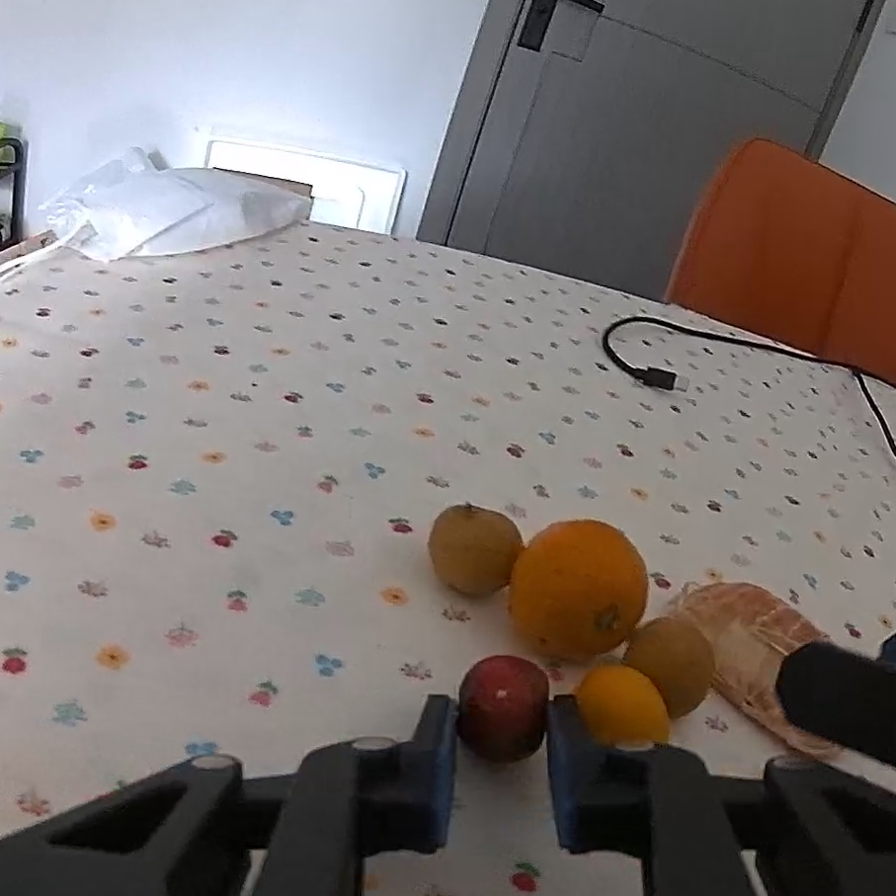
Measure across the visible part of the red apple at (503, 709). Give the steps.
Actual size: about 2.3 cm
Endpoints: (503, 655), (503, 764)
Apparent size = 764 - 655 = 109 px
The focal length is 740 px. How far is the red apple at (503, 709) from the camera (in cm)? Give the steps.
Distance from the camera = focal length * actual size / apparent size = 740 * 2.3 / 109 = 15.6 cm
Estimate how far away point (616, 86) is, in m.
1.432
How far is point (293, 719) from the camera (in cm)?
16.7
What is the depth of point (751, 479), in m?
0.341
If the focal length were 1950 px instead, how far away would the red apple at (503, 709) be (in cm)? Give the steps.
Distance from the camera = focal length * actual size / apparent size = 1950 * 2.3 / 109 = 41.1 cm
